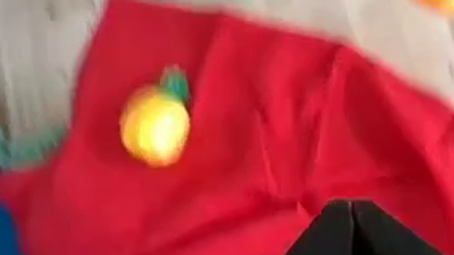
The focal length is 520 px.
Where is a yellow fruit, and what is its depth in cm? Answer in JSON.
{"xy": [154, 121], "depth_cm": 40.8}
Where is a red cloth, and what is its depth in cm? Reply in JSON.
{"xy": [154, 242], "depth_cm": 41.8}
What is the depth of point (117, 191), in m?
0.431
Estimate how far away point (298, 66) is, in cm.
46.5
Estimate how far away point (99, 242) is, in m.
0.419
